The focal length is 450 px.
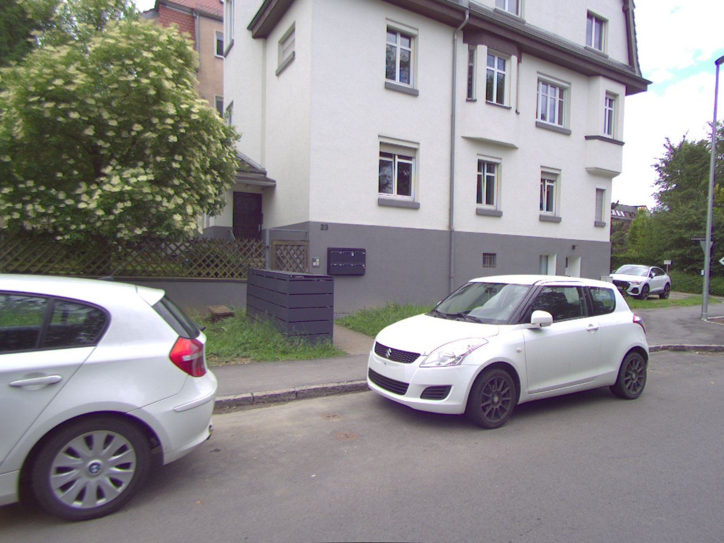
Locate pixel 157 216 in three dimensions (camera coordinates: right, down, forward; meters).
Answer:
(-4.01, -1.04, 8.83)

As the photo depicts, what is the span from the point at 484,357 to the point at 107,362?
3.25 meters

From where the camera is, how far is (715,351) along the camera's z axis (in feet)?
32.1

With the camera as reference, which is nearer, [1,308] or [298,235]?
[1,308]

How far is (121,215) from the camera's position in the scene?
846 centimetres

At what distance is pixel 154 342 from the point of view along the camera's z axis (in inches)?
123

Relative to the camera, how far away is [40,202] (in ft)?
29.8

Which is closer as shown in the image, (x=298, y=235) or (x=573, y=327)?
(x=573, y=327)

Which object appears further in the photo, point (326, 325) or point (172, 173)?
point (172, 173)

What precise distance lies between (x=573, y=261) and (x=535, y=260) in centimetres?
264

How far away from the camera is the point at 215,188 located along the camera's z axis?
11.5m

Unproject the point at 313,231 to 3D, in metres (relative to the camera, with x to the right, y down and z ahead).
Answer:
(-1.33, -1.04, 12.26)

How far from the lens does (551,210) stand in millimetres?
17495

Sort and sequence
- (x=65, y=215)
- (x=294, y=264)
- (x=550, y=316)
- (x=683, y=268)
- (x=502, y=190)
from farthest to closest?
1. (x=683, y=268)
2. (x=502, y=190)
3. (x=294, y=264)
4. (x=65, y=215)
5. (x=550, y=316)

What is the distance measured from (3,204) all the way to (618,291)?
21.8 metres

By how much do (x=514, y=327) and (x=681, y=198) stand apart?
115 ft

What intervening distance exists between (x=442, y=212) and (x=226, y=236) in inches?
286

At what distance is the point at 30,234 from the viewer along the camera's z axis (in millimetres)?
8720

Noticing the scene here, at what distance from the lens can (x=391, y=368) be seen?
4.64 meters

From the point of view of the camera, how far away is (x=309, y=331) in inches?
294

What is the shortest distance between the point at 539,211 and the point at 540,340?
1378cm

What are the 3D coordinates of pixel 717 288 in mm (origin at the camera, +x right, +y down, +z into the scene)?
(22143, 979, 27291)

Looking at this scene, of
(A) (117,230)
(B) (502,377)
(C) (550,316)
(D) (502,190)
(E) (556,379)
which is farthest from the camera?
(D) (502,190)
